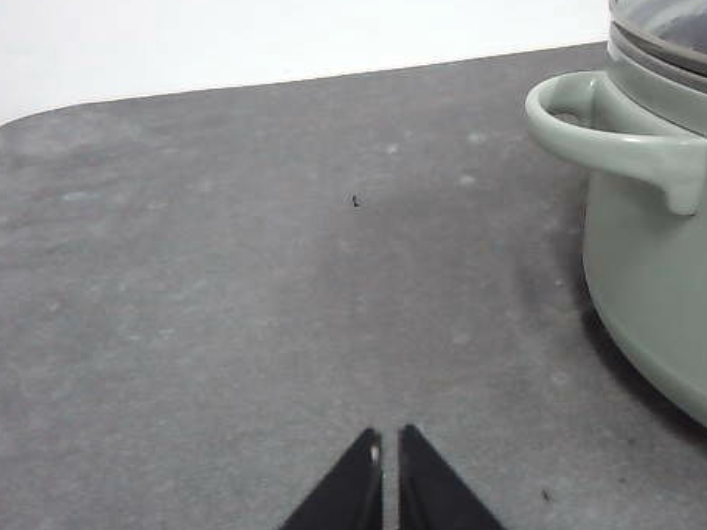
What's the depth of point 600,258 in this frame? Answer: 11.1 inches
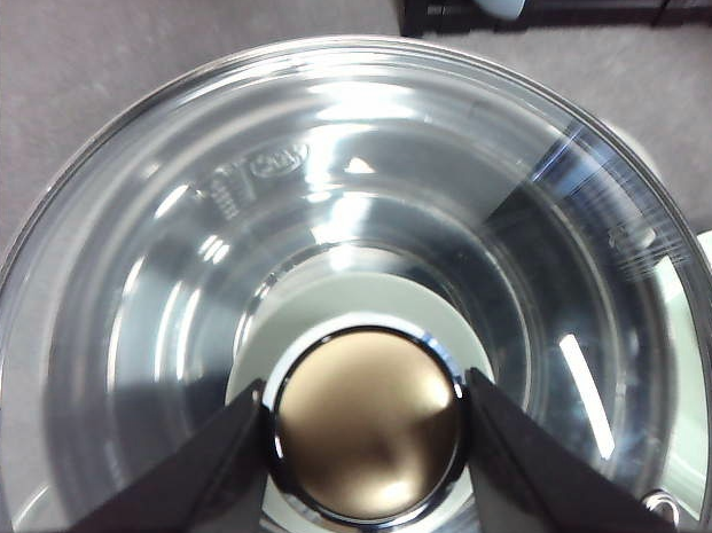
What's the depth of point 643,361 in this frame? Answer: 7.6 inches
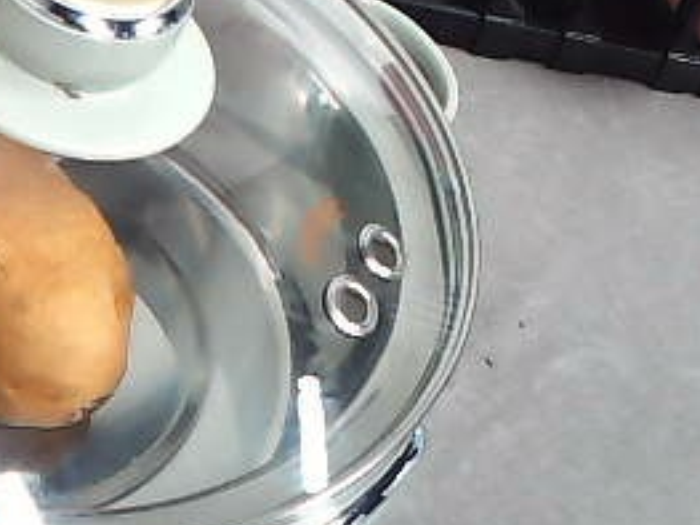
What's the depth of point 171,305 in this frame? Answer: 17.2 inches
